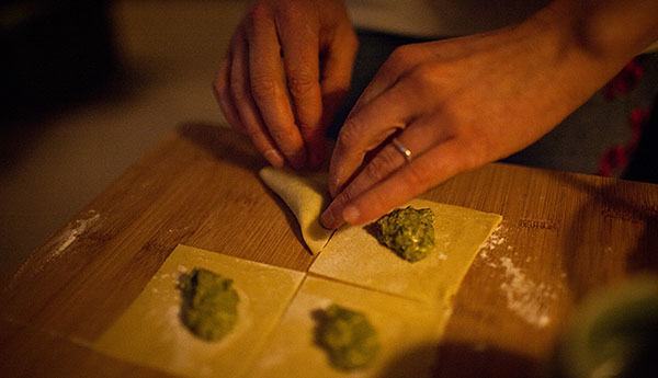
> Tell me the distance from the viewpoint to the square of pasta dough near [399, 272]. Give it in m. No need to be exact. Leave out the unit.
0.32
